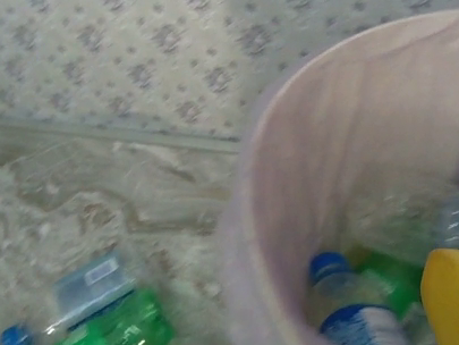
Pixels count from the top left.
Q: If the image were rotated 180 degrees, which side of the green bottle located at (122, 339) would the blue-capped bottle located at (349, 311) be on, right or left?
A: left
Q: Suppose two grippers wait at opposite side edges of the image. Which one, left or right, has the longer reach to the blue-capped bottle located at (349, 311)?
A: left
